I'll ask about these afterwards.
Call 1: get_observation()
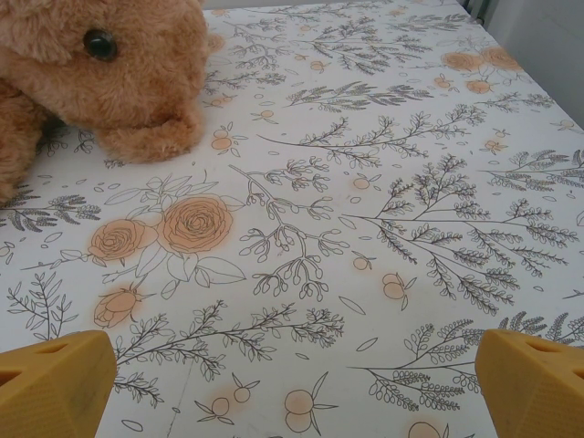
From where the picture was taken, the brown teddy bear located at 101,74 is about 191 millimetres away.
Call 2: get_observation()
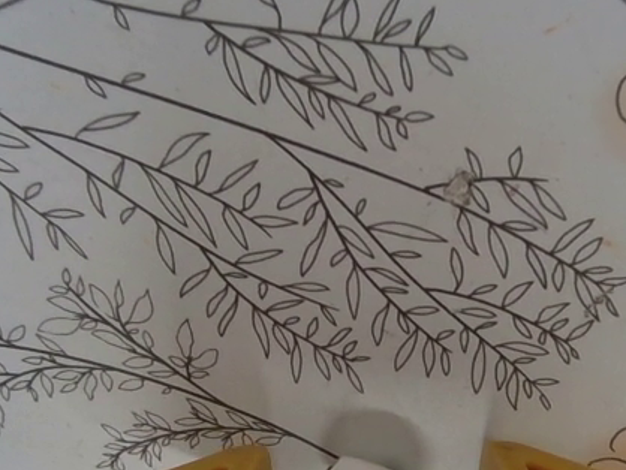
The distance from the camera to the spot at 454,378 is 84 millimetres.
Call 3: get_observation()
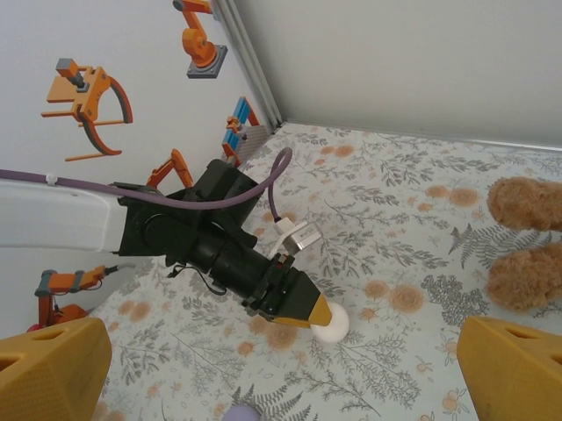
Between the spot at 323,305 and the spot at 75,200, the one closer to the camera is the spot at 75,200.
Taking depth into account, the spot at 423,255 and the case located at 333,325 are 167 millimetres apart.
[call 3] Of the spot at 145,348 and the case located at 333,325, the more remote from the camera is the spot at 145,348.
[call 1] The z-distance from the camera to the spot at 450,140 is 237 millimetres.
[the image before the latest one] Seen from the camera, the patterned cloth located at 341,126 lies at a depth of 74 millimetres.
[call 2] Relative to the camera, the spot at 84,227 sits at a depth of 86 millimetres.
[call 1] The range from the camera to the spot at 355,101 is 265 millimetres.
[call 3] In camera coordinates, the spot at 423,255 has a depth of 482 millimetres.
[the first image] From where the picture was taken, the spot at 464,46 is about 318 millimetres away.
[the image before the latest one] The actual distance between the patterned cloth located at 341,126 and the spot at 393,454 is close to 52 millimetres.
